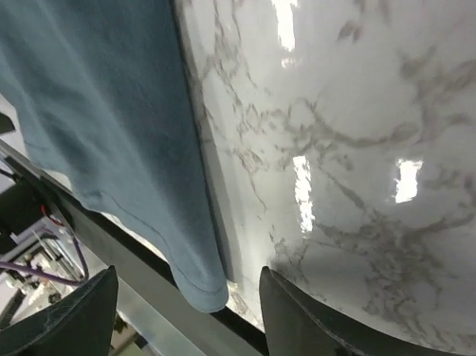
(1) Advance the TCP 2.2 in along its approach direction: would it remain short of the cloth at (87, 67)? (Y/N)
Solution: N
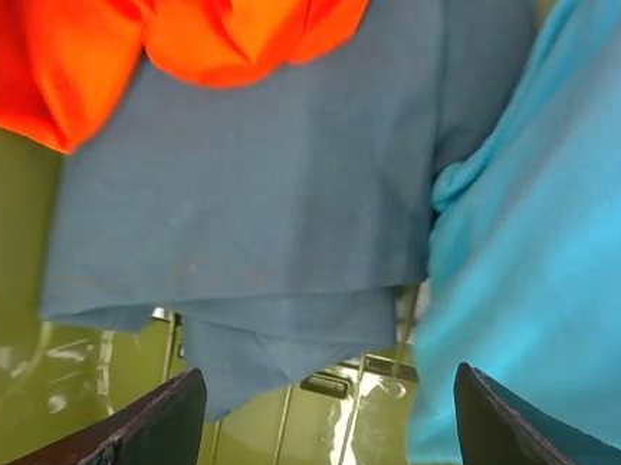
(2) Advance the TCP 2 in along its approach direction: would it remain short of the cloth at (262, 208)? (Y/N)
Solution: Y
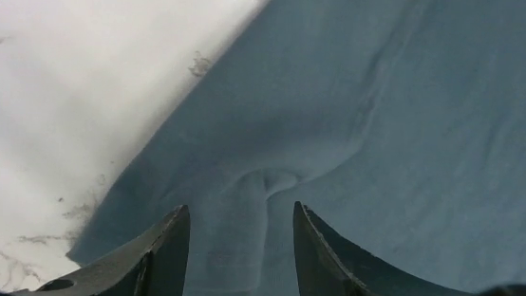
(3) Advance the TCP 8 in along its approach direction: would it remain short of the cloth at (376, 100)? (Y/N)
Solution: N
